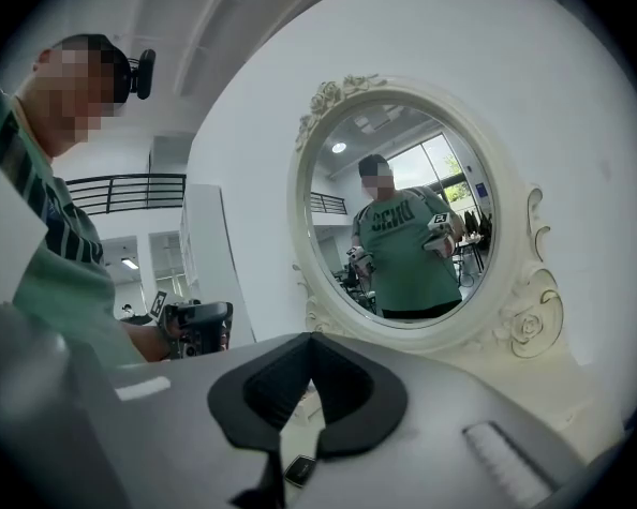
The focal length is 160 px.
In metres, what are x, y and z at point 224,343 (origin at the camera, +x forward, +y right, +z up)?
(0.246, -0.168, -0.162)

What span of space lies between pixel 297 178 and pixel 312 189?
5.4 cm

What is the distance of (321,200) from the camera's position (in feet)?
1.49

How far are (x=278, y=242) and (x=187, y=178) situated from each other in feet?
10.58

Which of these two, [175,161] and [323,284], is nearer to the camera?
[323,284]

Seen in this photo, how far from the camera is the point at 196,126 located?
106.72 inches

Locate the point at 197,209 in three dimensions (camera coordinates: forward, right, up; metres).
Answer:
(0.877, -0.781, 0.291)

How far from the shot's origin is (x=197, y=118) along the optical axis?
8.804 ft

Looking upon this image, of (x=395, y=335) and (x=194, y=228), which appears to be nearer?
(x=395, y=335)

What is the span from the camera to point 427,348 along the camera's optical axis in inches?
10.89

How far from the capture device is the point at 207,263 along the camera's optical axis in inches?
34.18

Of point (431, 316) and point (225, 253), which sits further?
point (225, 253)

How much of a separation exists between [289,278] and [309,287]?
15.0 centimetres

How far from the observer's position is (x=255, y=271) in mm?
788

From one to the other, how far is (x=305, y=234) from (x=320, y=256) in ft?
0.26

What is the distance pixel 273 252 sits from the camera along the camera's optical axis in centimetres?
65.1

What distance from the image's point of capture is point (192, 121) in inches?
103.04

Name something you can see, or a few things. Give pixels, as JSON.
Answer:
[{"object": "compact", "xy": [300, 470]}]
